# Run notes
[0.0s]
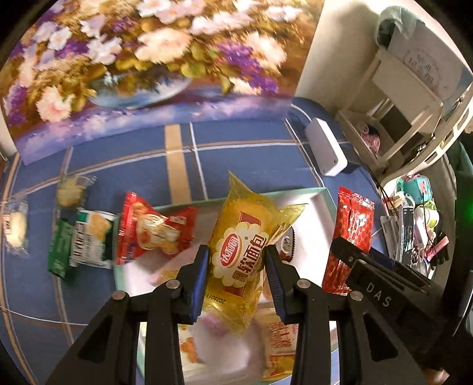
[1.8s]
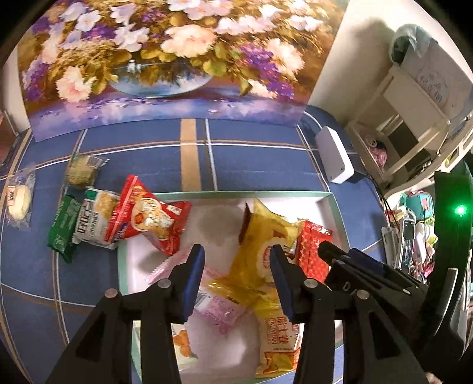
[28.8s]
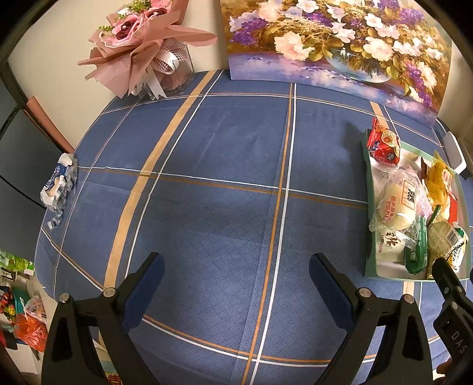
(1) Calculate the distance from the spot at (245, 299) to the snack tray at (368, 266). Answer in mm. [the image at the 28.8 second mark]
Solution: 151 mm
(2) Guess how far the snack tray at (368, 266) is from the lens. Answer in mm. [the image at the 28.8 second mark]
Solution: 163 mm
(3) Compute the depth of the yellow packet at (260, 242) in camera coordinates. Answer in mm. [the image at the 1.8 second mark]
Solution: 161 mm
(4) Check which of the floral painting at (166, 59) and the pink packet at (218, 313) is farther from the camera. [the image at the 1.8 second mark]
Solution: The floral painting
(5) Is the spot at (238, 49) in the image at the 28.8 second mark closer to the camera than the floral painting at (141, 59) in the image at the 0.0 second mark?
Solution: No
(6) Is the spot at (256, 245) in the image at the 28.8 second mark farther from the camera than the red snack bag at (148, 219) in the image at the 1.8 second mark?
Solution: Yes
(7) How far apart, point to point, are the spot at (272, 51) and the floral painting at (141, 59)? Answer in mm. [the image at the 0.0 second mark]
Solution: 200 mm
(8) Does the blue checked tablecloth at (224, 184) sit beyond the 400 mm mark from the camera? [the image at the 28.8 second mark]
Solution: No
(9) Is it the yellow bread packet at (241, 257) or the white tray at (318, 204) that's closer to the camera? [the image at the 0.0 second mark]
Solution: The yellow bread packet
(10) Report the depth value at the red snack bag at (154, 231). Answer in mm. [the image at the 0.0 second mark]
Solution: 156 mm
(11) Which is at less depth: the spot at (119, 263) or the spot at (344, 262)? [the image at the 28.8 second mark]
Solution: The spot at (344, 262)
